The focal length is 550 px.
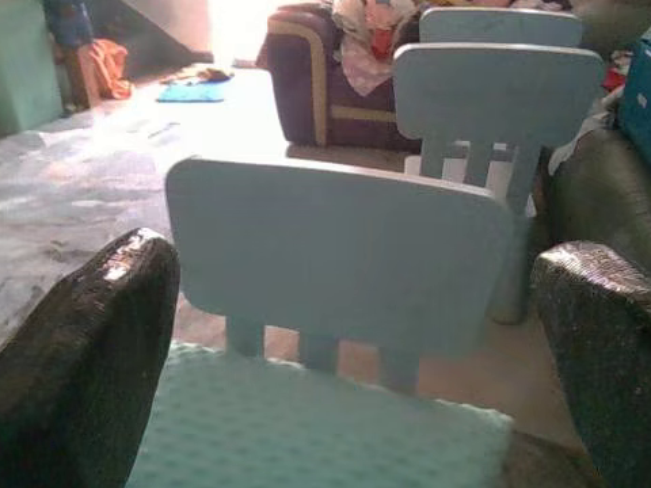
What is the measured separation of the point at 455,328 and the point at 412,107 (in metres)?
0.59

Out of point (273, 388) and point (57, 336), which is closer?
point (57, 336)

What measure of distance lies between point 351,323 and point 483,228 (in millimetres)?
180

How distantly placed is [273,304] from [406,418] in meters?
0.20

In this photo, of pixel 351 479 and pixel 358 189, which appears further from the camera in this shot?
pixel 358 189

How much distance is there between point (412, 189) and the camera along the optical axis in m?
0.55

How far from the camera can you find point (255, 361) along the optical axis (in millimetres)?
610

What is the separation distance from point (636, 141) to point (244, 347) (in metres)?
0.85

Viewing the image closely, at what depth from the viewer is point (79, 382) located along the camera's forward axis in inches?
2.46

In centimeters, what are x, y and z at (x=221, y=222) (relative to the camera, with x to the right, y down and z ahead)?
(-11.6, -2.5, 60.8)

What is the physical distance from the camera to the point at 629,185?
97.6 cm

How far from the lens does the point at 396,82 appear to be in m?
1.03

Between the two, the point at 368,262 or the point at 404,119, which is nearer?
the point at 368,262

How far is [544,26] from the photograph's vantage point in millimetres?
1260

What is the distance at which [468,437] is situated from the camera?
1.745 feet

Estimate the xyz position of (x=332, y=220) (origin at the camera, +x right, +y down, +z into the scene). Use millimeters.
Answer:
(7, -27, 576)

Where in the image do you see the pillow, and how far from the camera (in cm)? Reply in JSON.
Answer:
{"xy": [311, 469], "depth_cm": 48.0}

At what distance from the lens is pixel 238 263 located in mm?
623
